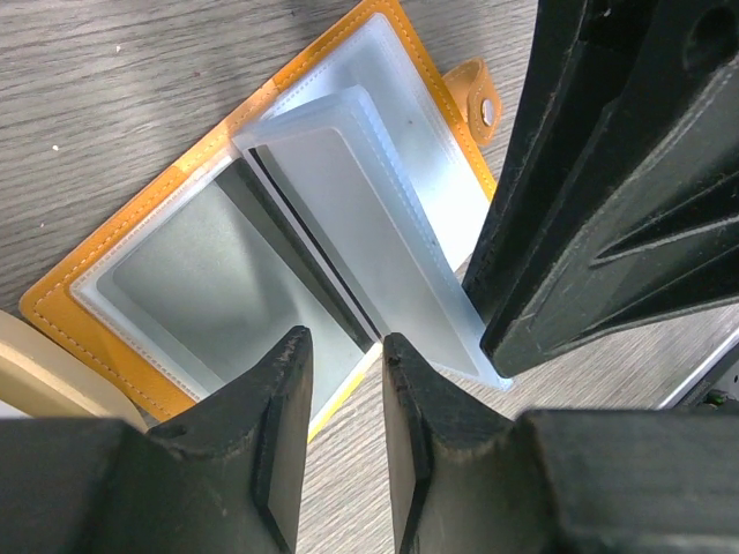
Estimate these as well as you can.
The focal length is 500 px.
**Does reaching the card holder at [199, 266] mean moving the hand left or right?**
left

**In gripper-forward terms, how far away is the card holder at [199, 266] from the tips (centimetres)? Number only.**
2

